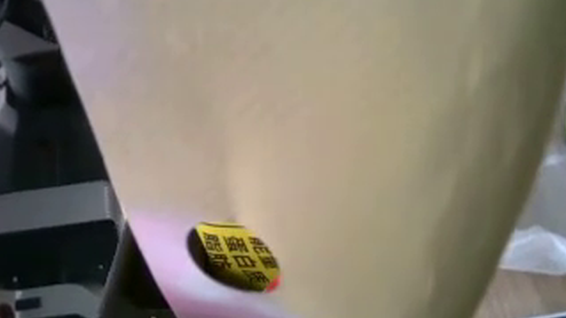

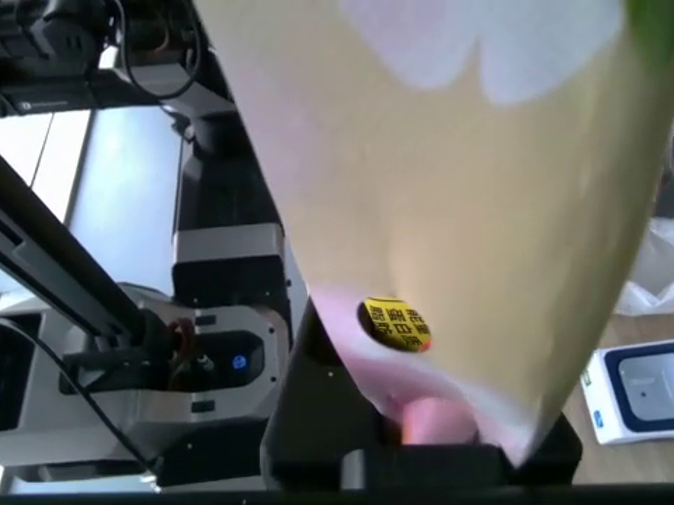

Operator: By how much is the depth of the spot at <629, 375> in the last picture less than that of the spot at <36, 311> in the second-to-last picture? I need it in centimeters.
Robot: 10 cm
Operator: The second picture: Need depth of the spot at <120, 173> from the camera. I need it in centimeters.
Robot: approximately 244 cm
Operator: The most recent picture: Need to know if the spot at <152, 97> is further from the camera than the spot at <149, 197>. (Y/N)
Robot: N
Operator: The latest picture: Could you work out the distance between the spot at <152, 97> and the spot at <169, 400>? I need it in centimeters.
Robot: approximately 37 cm
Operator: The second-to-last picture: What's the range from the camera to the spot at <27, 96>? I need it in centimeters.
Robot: approximately 69 cm
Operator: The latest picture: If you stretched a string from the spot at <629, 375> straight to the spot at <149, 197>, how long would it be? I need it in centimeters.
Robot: approximately 225 cm
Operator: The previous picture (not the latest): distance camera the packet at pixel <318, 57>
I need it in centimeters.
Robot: approximately 5 cm
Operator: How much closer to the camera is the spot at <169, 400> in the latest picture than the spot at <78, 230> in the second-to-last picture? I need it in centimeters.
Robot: 9 cm
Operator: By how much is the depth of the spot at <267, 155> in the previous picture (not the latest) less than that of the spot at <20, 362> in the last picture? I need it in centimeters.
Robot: 47 cm
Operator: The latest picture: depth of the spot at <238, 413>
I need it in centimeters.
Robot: approximately 55 cm
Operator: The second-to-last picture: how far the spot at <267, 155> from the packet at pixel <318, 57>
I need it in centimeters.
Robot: approximately 1 cm
